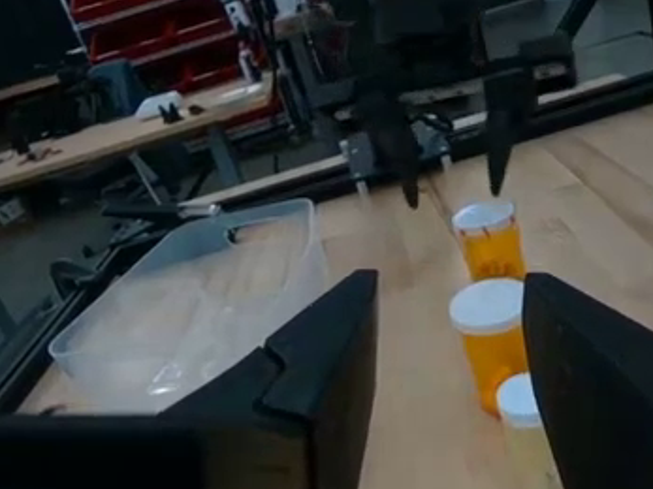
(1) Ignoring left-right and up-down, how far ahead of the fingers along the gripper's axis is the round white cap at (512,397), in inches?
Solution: 5.1 inches.
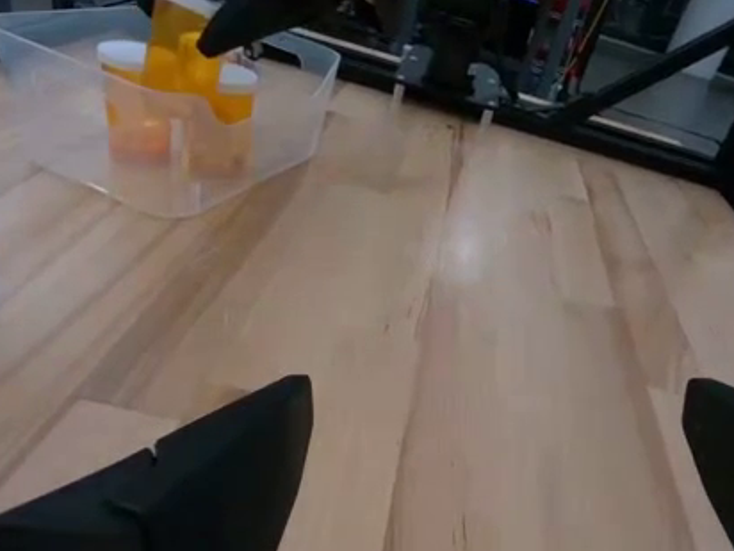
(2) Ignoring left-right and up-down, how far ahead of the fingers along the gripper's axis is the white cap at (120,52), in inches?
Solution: 12.0 inches.
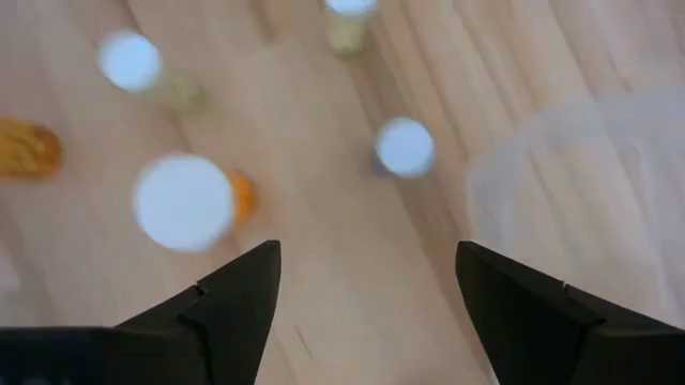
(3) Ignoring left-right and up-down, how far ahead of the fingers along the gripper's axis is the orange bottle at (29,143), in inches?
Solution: 4.0 inches.
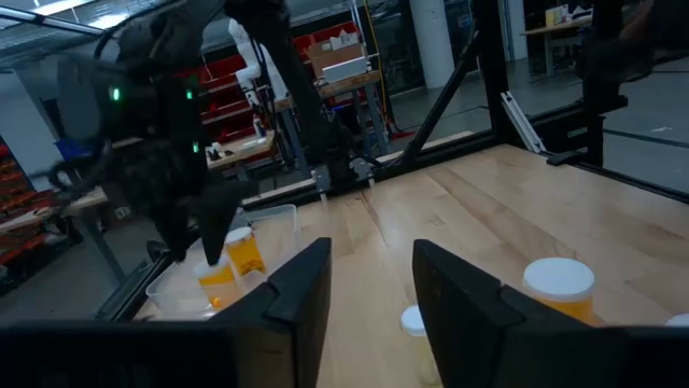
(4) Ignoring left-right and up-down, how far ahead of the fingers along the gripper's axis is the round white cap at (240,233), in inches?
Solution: 14.2 inches.
